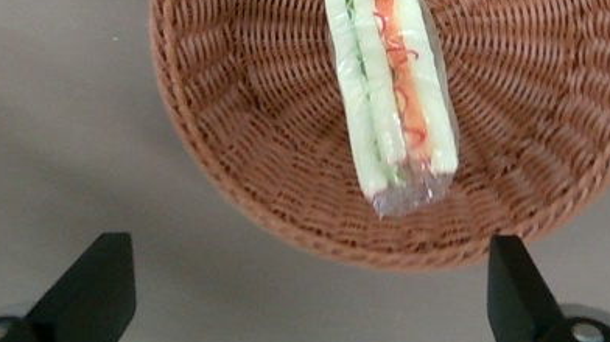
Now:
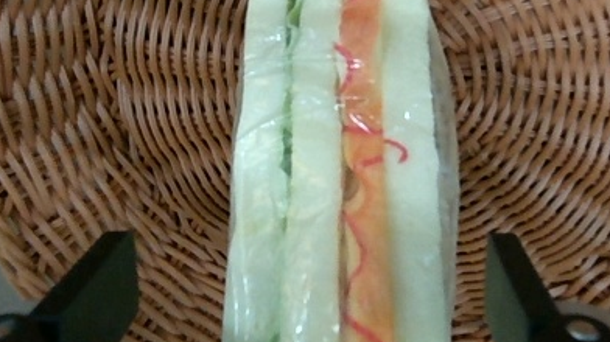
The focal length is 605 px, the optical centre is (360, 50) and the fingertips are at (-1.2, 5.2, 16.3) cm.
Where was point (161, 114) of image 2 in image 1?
[276, 81]
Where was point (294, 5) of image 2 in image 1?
out of view
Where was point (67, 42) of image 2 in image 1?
[219, 48]
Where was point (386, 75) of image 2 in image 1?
[402, 21]
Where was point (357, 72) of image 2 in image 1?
[387, 22]
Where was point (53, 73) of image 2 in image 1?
[215, 67]
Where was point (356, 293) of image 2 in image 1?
[406, 116]
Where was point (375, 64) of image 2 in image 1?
[395, 17]
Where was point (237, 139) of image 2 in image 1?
[337, 65]
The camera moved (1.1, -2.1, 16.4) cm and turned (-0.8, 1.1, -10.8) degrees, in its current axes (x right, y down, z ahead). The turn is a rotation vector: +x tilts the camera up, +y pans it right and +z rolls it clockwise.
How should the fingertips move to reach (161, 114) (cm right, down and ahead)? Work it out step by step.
In image 1: (276, 81)
Lens distortion: small
Corrected for the turn = (276, 81) rotated by (0.8, -1.1, 10.8) degrees = (261, 55)
Shift in x = 261 - 161 = 100 px
Pixels from centre = 261 - 360 = -99 px
Depth = (focal length * move right - pixels from centre * move ahead) / shift = (605 * 1.1 - (-99) * 16.4) / 100 = (665.5 - (-1623.6)) / 100 = 2289.1 / 100 = 22.9 cm
Right of the camera = (x - centre x) * depth / focal length = (161 - 360) * 22.9 / 605 = -7.5 cm
Down from the camera = (y - centre y) * depth / focal length = (114 - 50) * 22.9 / 605 = 2.4 cm
From the fingertips = (right, down, depth) - fingertips = (-7.5, 2.4, 22.9) - (-1.2, 5.2, 16.3) = (-6.3, -2.8, 6.6) cm
Between the fingers? no
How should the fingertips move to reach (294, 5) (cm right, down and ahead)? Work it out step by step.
In image 1: out of view, so can't triangulate
Estimated depth ≈ 16.1 cm
Right of the camera = (x - centre x) * depth / focal length = (294 - 360) * 16.1 / 605 = -1.8 cm
Down from the camera = (y - centre y) * depth / focal length = (5 - 50) * 16.1 / 605 = -1.2 cm
From the fingertips = (right, down, depth) - fingertips = (-1.8, -1.2, 16.1) - (-1.2, 5.2, 16.3) = (-0.6, -6.4, -0.2) cm
Between the fingers? no
